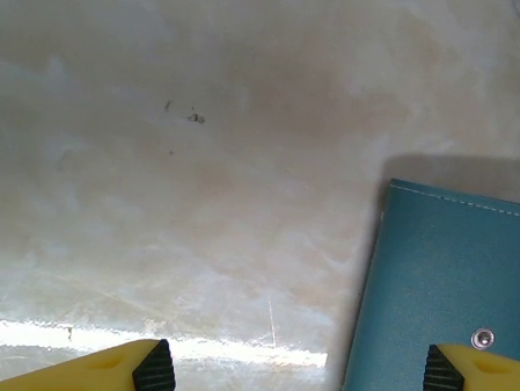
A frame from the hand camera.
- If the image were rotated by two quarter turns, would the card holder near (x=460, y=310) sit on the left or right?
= left
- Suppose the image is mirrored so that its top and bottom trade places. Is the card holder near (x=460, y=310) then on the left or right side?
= right
